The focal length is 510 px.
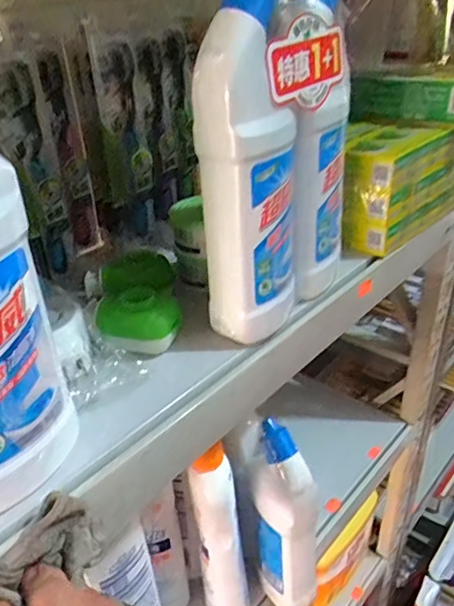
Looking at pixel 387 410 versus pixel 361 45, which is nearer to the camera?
pixel 361 45

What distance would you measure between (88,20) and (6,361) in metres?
0.324

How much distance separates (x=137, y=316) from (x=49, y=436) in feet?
0.412

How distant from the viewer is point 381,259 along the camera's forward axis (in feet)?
1.768

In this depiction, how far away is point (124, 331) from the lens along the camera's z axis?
0.401 meters

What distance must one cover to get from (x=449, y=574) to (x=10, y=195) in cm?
137.0

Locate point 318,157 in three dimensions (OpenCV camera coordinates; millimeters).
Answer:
(70, -112, 400)

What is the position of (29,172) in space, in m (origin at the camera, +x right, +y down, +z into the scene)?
(-0.174, -0.115, 0.447)

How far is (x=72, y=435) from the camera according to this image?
0.324 metres

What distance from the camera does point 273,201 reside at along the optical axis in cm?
36.6

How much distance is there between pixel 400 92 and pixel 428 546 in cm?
128.4

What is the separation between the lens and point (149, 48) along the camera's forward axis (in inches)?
20.32

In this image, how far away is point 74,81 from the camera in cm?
49.0

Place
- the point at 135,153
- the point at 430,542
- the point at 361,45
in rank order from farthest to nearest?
the point at 430,542 > the point at 361,45 > the point at 135,153

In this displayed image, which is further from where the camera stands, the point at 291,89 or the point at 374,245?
the point at 374,245

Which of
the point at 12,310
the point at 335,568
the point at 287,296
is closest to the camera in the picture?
the point at 12,310

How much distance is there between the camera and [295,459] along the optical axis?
0.489 m

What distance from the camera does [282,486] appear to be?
0.482 metres

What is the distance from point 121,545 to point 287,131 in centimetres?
36.8

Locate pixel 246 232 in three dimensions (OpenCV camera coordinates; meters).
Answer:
(0.014, -0.049, 0.363)

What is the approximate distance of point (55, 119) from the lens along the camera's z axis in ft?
1.598

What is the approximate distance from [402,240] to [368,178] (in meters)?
0.085

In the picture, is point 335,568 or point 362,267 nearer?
point 362,267
